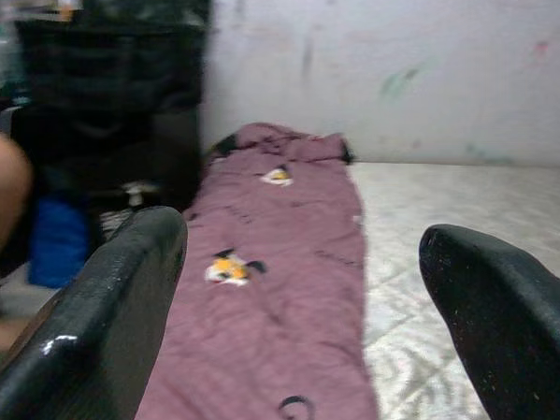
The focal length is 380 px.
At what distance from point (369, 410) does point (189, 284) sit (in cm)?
38.1

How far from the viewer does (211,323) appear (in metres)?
0.599

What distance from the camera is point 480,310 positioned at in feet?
0.246

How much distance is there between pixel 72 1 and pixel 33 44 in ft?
1.455

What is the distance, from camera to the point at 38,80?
96.2cm

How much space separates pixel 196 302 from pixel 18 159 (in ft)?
1.386

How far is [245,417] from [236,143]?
0.985 metres

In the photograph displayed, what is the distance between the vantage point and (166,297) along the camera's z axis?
3.48 inches

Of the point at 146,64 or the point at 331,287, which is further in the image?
the point at 146,64

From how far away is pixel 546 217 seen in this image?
94.6cm

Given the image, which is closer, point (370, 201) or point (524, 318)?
point (524, 318)

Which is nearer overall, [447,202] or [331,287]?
[331,287]

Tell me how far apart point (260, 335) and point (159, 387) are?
15.4cm

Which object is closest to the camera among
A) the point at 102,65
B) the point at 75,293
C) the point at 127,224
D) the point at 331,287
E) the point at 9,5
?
the point at 75,293

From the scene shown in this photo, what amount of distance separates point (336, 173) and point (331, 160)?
9.3 centimetres

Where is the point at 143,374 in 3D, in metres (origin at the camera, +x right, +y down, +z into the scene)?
(-0.027, 0.033, 0.075)

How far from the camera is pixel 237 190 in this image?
1.025m

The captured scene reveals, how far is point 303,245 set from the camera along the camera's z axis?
800 mm

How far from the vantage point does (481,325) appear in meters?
0.075

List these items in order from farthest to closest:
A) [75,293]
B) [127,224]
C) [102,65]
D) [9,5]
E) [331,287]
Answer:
[9,5], [102,65], [331,287], [127,224], [75,293]

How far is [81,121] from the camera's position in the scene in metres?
0.990

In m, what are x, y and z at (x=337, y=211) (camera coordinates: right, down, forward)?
(0.139, 0.004, 0.928)

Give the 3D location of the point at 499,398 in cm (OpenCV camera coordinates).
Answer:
(4.1, 3.5, 7.0)
